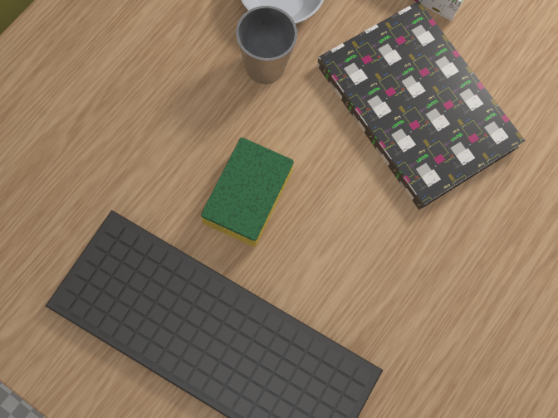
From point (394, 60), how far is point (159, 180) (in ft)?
1.06

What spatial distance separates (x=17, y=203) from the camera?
88.3 centimetres

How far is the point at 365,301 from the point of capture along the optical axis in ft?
2.84

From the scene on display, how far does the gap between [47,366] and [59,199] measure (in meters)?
0.19

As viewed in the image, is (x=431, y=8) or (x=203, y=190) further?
(x=431, y=8)

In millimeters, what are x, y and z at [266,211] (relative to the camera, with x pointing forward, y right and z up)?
(856, -14, -3)

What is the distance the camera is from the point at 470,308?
0.87 metres

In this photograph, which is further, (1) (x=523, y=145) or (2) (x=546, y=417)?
(1) (x=523, y=145)

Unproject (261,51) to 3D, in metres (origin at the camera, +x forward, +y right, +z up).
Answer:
(0.947, -0.022, 0.198)

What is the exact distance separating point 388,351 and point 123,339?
295mm

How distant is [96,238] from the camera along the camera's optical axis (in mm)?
861

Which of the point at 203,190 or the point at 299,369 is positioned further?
the point at 203,190

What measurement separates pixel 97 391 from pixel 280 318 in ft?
0.70

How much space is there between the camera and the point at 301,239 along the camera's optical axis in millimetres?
884

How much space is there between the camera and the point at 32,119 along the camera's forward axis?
0.91 meters

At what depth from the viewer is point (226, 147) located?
913 millimetres

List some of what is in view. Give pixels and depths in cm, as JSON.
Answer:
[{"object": "cup", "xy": [266, 41], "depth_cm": 93.4}, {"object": "keyboard", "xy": [207, 331], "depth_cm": 83.3}, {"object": "book", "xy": [419, 104], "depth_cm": 91.4}, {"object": "sponge", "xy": [247, 191], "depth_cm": 86.2}]

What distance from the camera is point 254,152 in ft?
2.88
